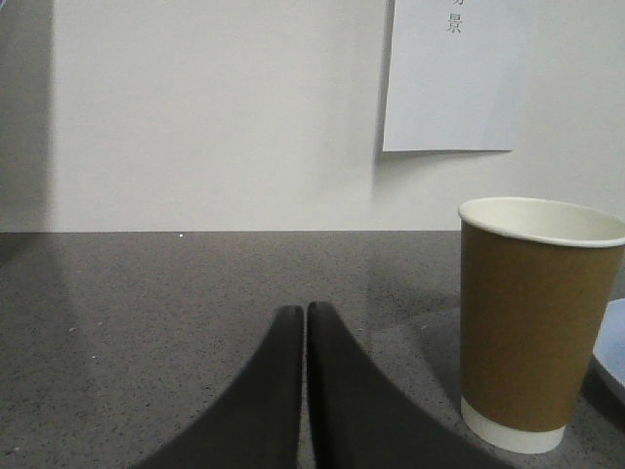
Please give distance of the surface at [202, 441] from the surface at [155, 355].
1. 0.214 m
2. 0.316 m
2
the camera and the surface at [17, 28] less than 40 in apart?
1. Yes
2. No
1
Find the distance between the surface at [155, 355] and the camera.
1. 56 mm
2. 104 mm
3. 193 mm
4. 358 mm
4
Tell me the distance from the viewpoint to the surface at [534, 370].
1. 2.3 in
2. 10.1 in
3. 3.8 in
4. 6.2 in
2
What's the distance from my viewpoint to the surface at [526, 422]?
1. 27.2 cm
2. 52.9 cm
1
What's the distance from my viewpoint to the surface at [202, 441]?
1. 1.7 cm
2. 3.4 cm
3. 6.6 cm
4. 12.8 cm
3
